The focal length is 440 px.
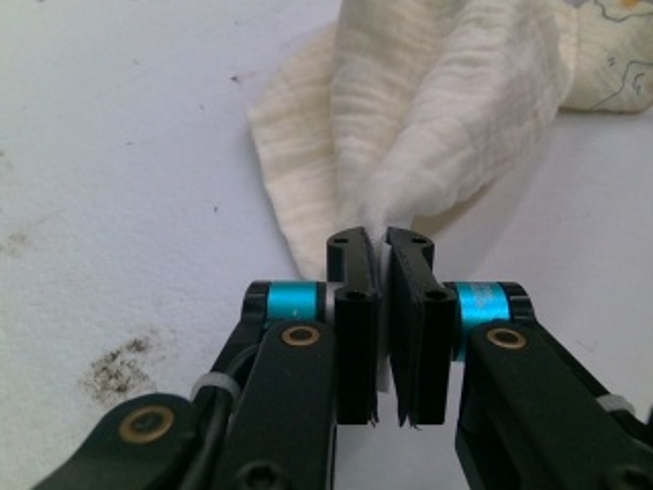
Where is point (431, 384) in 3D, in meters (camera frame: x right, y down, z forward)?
(0.019, 0.025, 0.079)

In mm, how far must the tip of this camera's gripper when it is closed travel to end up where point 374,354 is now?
33

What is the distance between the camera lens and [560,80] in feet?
0.625

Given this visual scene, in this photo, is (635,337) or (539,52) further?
(539,52)

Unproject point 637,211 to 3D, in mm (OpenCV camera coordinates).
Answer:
(133, -14, 186)

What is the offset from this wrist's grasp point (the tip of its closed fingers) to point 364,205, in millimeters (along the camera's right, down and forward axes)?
(2, -21, 38)

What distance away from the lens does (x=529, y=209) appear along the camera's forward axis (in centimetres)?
18.5

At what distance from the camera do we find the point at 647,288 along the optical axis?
0.164m

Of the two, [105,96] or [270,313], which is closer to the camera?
[270,313]

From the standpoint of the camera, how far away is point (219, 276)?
0.163 meters

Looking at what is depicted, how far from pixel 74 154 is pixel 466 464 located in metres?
0.202

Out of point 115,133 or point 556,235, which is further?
point 115,133

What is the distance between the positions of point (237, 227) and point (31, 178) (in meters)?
0.095

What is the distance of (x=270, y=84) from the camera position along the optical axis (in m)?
0.213

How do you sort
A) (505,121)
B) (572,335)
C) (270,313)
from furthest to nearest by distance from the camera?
1. (505,121)
2. (572,335)
3. (270,313)

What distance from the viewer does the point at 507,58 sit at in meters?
0.172

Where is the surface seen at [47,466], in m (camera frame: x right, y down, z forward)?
(-0.079, 0.063, 0.126)

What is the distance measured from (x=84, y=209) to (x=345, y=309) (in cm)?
14.6

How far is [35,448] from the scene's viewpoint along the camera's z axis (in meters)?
0.129

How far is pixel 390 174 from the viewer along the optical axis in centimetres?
15.6

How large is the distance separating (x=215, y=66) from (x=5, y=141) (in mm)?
107

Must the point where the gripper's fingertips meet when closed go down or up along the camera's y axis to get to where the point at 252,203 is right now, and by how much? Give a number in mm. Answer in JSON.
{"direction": "up", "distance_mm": 25}

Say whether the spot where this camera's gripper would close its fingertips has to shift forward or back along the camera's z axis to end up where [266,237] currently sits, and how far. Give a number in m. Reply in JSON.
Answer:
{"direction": "forward", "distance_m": 0.061}

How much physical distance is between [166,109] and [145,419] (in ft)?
0.633

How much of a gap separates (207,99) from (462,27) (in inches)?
4.92

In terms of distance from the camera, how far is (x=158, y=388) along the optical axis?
139mm

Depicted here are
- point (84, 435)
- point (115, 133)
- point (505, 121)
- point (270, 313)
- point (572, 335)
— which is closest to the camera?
point (270, 313)
